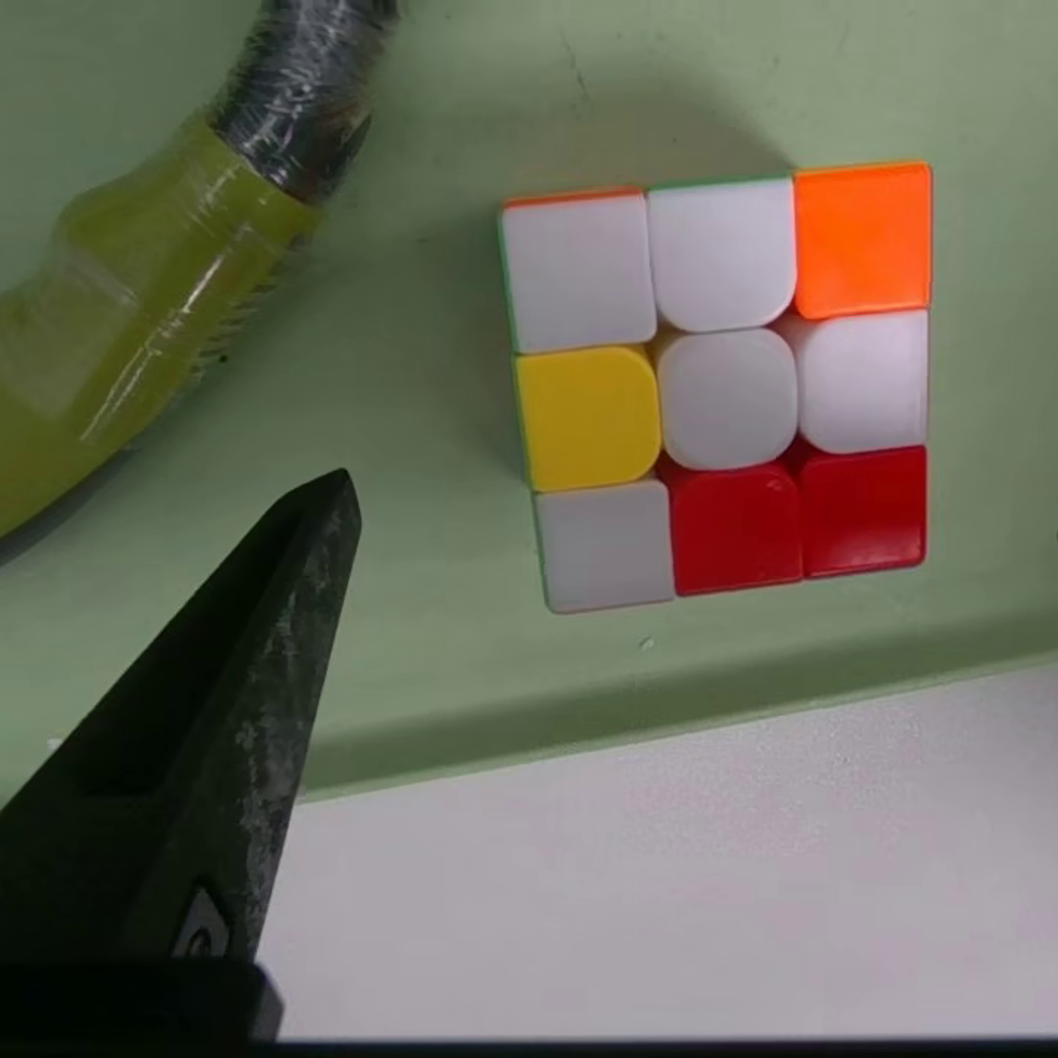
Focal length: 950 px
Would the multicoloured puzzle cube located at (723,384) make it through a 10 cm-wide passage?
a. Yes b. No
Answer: a.
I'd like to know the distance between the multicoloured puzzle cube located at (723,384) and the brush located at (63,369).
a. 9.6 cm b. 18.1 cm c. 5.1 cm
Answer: a.
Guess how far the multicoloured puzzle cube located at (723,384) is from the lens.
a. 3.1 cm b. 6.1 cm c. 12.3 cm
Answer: c.
